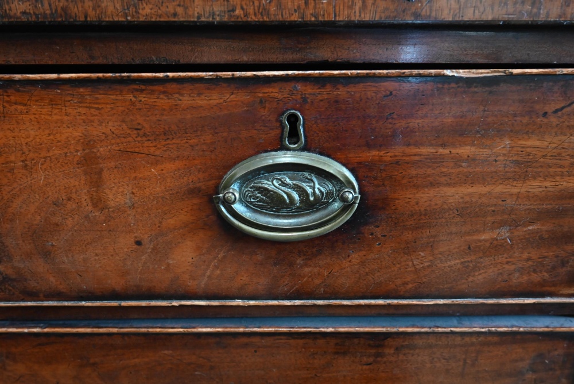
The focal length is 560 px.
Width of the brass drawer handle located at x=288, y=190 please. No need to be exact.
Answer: about 3 in
